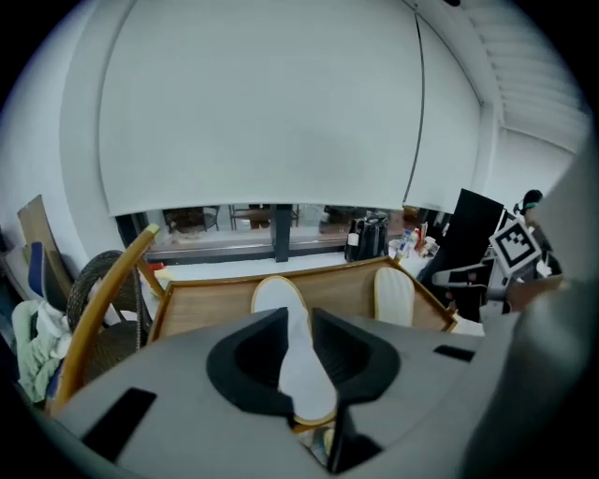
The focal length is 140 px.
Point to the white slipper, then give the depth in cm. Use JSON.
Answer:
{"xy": [279, 297], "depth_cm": 28.2}

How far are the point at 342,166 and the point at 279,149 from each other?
12.04 inches

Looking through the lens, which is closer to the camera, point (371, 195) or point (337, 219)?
point (371, 195)

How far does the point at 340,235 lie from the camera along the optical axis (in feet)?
3.74

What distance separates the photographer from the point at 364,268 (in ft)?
1.31

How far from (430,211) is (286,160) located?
1.74 meters

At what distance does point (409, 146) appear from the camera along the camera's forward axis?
662mm

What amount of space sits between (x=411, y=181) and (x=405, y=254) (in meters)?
0.57

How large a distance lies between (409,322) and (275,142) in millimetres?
704

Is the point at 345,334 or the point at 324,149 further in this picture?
the point at 324,149

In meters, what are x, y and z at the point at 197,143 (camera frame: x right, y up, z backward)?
(-0.384, 0.364, -0.408)

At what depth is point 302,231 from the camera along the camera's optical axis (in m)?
1.12

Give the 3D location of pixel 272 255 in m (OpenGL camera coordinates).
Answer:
(-0.164, -0.102, -0.863)

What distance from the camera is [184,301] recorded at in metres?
0.24

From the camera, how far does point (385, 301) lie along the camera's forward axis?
0.28 m

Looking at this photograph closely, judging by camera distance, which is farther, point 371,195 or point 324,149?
point 371,195

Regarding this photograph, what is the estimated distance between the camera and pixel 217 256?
763 mm

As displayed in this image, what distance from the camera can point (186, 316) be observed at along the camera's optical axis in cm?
21.8
